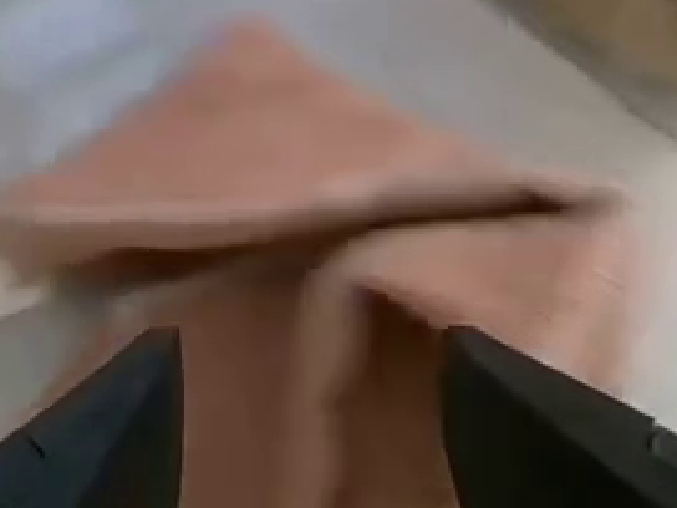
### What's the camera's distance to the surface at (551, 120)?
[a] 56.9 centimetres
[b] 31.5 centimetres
[b]

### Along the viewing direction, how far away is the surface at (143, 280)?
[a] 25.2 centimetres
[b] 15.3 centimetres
[a]

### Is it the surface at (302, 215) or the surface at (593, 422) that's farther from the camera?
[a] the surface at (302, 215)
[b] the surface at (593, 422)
[a]

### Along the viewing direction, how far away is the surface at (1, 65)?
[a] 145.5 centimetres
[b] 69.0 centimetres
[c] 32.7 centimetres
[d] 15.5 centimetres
[c]

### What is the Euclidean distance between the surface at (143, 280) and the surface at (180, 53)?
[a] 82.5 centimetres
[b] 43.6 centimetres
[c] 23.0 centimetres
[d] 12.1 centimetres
[d]

